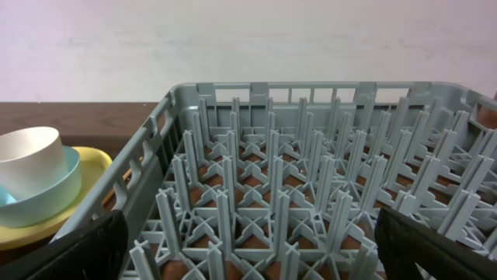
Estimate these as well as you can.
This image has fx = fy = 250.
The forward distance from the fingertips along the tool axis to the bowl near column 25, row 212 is 0.15 m.
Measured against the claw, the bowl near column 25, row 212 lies left.
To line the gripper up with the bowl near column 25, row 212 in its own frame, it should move 0.25 m to the left and 0.12 m down.
